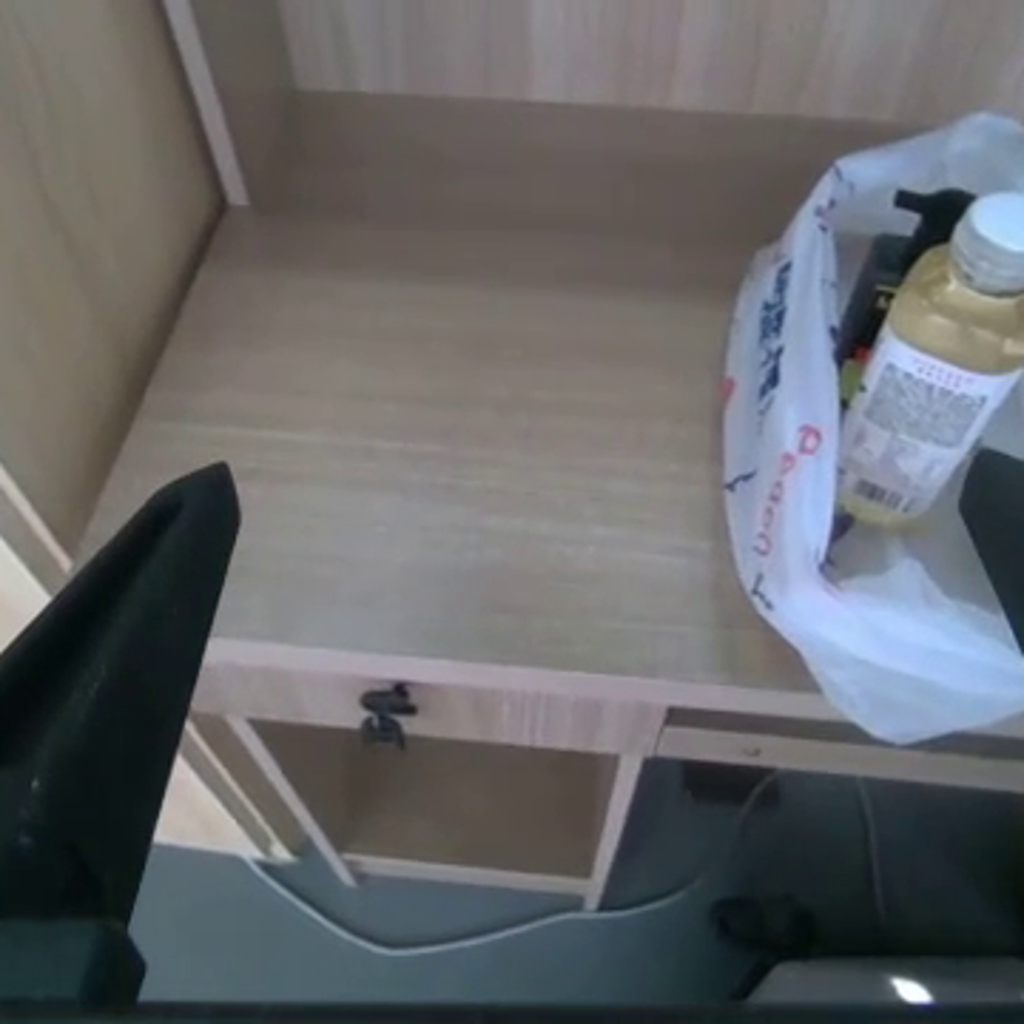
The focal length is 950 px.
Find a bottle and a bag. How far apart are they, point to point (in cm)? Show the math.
Bottle: pixel (974, 302), depth: about 38.8 cm
Bag: pixel (880, 607), depth: about 37.5 cm
Offset across the image: about 13.2 cm
Depth offset = 38.8 - 37.5 = 1.3 cm
Total distance = sqrt(offset across the image^2 + depth offset^2) = sqrt(13.2^2 + 1.3^2) = 13.3 cm
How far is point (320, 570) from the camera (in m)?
0.487
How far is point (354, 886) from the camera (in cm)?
108.5
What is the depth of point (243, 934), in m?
1.061
